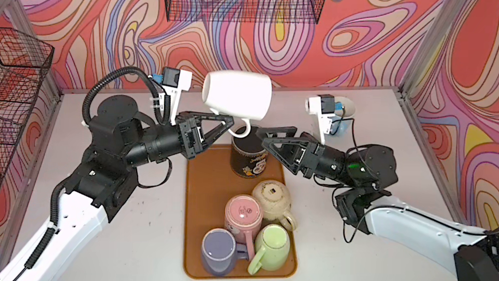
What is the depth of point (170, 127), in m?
0.589
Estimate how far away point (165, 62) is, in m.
1.186
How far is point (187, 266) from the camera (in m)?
0.858
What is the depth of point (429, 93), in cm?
115.6
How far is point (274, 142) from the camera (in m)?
0.631
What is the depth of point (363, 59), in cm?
119.0
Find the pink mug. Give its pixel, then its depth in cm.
(243, 212), 83.1 cm
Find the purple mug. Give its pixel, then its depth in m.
(219, 248), 0.812 m
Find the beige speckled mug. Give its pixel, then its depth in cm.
(274, 197), 88.2 cm
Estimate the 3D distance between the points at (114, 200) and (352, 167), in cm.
39.6
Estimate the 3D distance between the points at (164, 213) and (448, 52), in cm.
92.1
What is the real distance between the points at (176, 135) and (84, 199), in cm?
16.8
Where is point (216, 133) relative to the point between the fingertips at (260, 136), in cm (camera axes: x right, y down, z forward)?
-8.1, -0.6, -5.2
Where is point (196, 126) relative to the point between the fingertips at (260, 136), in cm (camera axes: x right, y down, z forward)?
-11.2, -1.8, -7.6
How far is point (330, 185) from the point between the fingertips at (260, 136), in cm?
16.4
